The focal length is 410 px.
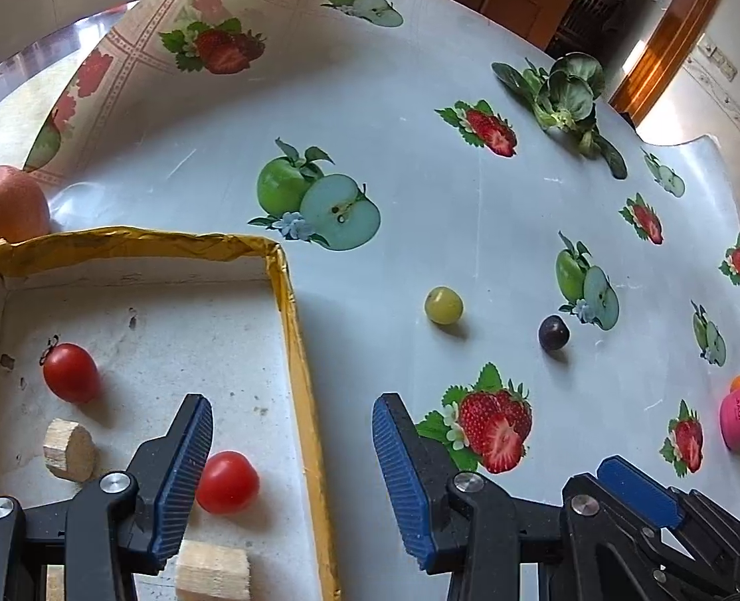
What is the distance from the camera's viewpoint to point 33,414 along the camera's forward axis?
0.162 metres

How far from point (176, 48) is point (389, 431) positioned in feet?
1.129

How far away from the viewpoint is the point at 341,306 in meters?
0.260

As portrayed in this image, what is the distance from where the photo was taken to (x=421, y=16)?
387 mm

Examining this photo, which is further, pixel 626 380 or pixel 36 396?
pixel 626 380

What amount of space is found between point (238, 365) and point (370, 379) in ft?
0.257

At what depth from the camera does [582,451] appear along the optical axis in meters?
0.266

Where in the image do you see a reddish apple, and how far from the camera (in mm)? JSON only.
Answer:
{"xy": [1, 210], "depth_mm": 161}

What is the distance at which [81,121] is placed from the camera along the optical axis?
234 mm

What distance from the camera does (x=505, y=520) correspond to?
6.8 cm

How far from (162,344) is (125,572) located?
17.5 centimetres

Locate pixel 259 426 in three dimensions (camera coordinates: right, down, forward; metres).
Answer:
(-0.057, 0.068, 0.206)

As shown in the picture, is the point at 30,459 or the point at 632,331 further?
the point at 632,331

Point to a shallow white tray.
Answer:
(299, 327)

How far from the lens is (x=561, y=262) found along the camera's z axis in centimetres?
33.6

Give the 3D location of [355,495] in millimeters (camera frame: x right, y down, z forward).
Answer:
(-4, 107, 208)

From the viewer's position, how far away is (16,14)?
0.573 meters

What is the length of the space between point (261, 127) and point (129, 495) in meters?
0.285

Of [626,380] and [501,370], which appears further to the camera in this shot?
[626,380]
